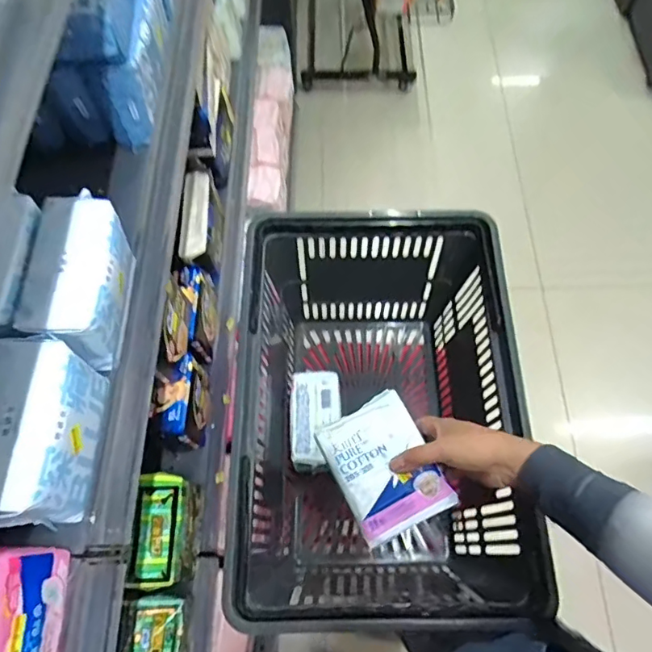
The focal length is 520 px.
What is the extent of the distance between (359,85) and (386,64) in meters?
0.166

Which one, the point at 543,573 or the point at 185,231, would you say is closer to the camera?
the point at 543,573

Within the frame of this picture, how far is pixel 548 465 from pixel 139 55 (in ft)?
1.725

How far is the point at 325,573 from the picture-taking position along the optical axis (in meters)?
0.690

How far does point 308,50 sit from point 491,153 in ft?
2.223

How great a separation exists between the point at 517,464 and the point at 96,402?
363 mm

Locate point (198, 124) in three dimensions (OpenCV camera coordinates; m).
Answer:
(-0.189, -0.298, 0.761)

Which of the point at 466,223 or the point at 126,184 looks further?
the point at 466,223

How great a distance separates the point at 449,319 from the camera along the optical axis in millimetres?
778

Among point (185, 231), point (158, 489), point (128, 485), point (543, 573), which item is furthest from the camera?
point (185, 231)

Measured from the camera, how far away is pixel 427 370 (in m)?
0.875

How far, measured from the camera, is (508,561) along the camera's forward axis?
554mm

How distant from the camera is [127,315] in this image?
0.445 metres

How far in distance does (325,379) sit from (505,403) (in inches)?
10.27

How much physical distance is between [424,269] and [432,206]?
34.36 inches

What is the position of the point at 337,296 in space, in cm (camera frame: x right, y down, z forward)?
(1.9, -4.6, 81.0)

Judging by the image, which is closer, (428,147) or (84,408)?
(84,408)

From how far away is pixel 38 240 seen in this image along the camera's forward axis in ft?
1.261

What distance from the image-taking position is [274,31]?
1251 millimetres

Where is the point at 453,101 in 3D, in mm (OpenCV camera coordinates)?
(402, -705, 1600)

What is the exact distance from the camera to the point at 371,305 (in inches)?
32.51

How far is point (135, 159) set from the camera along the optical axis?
525 millimetres

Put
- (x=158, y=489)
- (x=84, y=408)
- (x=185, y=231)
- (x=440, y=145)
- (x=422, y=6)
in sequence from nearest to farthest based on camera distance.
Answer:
(x=84, y=408) → (x=158, y=489) → (x=185, y=231) → (x=422, y=6) → (x=440, y=145)
